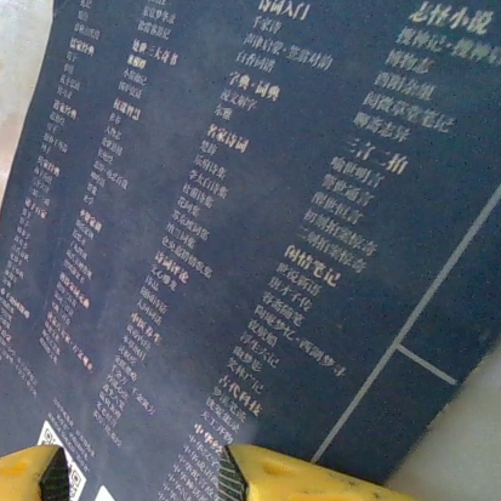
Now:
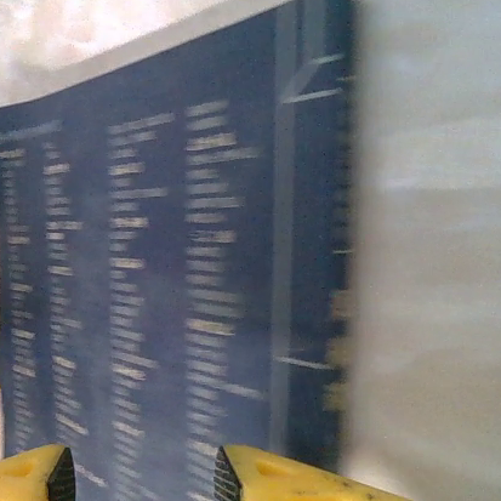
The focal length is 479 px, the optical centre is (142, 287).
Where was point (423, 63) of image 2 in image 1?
out of view
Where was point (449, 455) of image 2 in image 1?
out of view
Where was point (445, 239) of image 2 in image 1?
out of view
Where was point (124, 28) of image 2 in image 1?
out of view
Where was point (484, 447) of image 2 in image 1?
out of view
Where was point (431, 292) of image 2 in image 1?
out of view
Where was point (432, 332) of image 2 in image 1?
out of view
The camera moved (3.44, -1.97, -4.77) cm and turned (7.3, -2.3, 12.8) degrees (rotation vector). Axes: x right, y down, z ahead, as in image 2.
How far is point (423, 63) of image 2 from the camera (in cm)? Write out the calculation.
Same point in image 1: out of view, so can't triangulate
Depth: about 7.8 cm
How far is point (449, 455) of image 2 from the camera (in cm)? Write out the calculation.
Same point in image 1: out of view, so can't triangulate
Depth: about 8.1 cm
